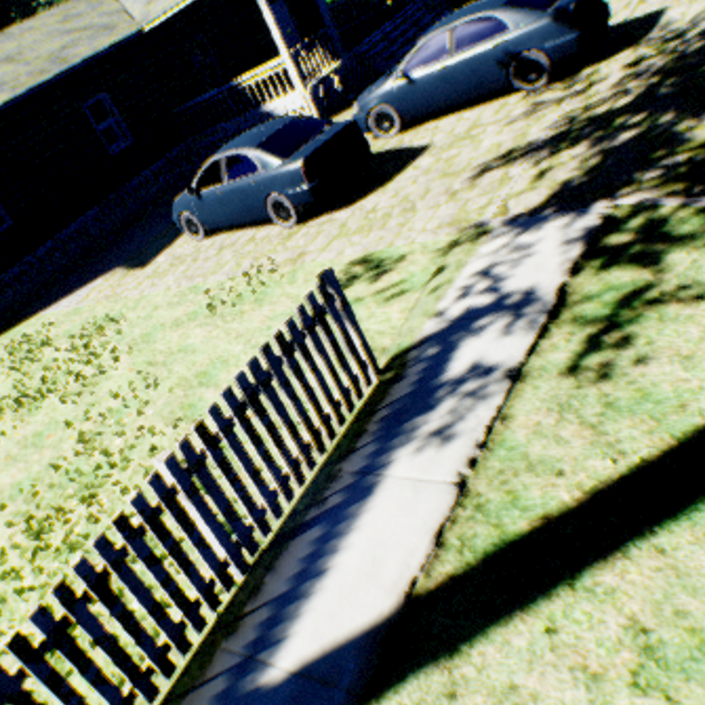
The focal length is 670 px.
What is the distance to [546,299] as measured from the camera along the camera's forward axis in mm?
6820

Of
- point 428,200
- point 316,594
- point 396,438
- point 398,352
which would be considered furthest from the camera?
point 428,200

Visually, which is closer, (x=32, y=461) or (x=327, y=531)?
(x=327, y=531)

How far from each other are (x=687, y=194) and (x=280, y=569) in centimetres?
561

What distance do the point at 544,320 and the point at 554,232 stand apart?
69.3 inches

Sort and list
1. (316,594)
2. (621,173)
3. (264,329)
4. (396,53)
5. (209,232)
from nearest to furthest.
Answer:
(316,594) < (621,173) < (264,329) < (209,232) < (396,53)

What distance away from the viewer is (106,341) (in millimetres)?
11437

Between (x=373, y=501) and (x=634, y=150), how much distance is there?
5.96m

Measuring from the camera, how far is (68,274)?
58.3ft

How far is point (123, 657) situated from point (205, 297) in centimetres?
772

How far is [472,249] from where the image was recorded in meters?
8.41

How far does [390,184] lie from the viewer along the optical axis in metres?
12.1

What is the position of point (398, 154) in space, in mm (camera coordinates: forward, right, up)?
(13423, 789, 3793)

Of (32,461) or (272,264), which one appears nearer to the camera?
(32,461)

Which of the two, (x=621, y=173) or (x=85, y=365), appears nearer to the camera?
(x=621, y=173)

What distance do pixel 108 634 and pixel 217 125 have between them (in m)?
18.9

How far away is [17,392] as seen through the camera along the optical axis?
1135 centimetres

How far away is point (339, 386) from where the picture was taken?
6.41m

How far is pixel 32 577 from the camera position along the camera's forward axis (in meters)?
6.41

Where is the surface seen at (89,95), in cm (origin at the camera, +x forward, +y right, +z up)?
(1857, -759, 740)

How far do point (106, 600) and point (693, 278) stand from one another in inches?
209

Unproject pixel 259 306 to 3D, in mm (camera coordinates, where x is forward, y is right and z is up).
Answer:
(9978, -1422, 688)

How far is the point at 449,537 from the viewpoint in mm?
4763
